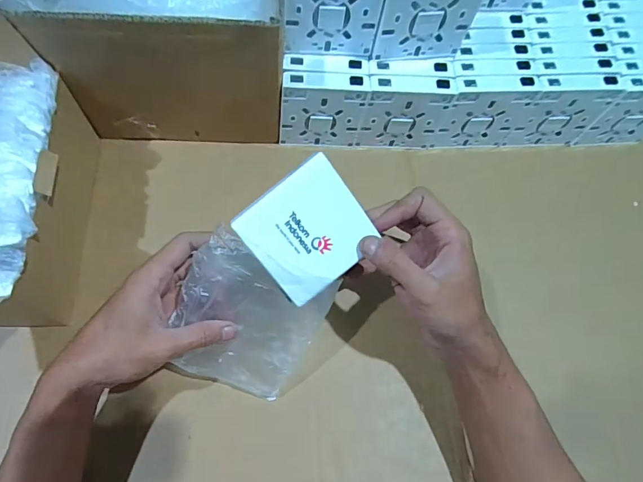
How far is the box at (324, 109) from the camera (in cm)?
43.1
